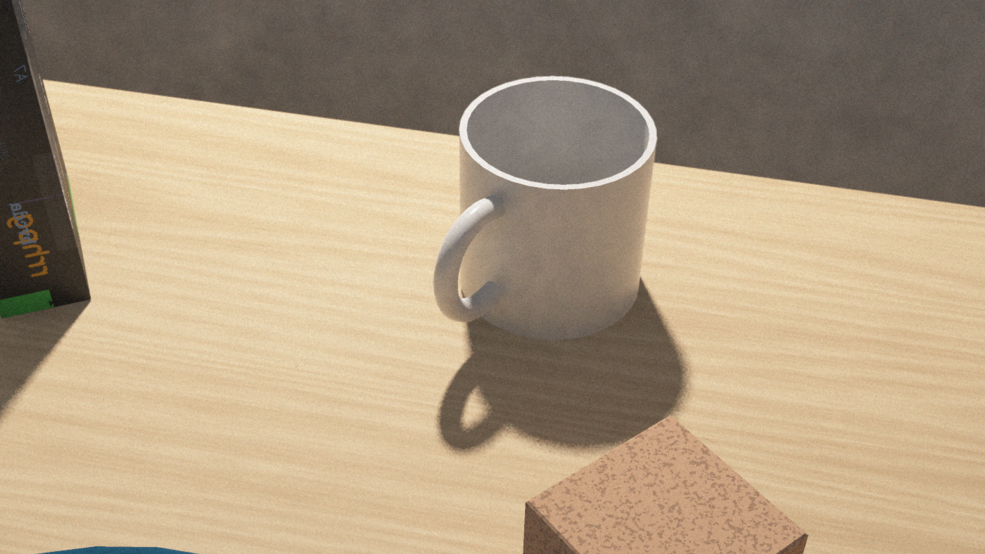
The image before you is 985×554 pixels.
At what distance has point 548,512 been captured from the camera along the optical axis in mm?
385

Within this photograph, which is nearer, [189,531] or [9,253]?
[189,531]

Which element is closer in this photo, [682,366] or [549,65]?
[682,366]

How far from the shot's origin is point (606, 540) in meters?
0.38

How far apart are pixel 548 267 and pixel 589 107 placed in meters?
0.08

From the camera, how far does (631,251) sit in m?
0.54

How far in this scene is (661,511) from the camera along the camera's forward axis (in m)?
0.39

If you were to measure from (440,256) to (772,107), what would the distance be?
1.663ft

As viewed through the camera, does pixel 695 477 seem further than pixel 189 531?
No

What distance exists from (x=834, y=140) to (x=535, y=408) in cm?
51.0

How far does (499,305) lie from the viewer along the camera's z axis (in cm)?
54.6

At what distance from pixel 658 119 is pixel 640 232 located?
44.1 centimetres

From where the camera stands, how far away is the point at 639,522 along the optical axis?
0.38 meters

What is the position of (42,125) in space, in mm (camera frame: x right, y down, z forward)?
(-179, -60, 502)

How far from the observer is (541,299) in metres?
0.53

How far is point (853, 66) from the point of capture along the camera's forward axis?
0.90m

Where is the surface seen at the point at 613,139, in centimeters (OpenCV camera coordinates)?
(5.4, -6.1, 56.2)

